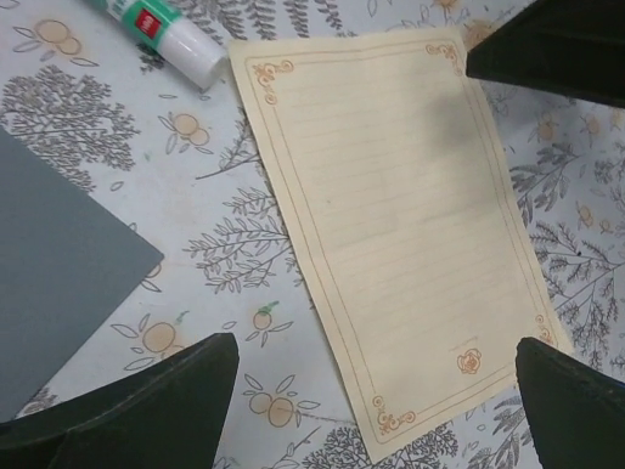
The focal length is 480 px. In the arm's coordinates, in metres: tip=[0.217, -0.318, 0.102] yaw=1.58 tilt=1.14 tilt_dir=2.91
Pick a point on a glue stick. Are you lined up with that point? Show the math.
Glue stick: pixel (155, 23)
Going straight down, the gripper lands at: (295, 357)
Offset right in the picture ≈ -0.073 m
Offset up in the picture ≈ 0.133 m
Picture right, in the arm's axes = (cos(yaw), sin(yaw)) = (cos(1.58), sin(1.58)) = (-0.009, 1.000)
Picture up, in the arm's axes = (-sin(yaw), cos(yaw)) = (-1.000, -0.009)
Move = offset right · picture right + offset up · picture up = -0.073 · (-0.009, 1.000) + 0.133 · (-1.000, -0.009) = (-0.132, -0.074) m
Target = tip + move = (0.217, -0.318) + (-0.132, -0.074) = (0.085, -0.392) m
Length of the move = √((-0.132)² + (-0.074)²) = 0.151 m
Lined up (within 0.02 m)? 0.151 ≥ 0.02, so no
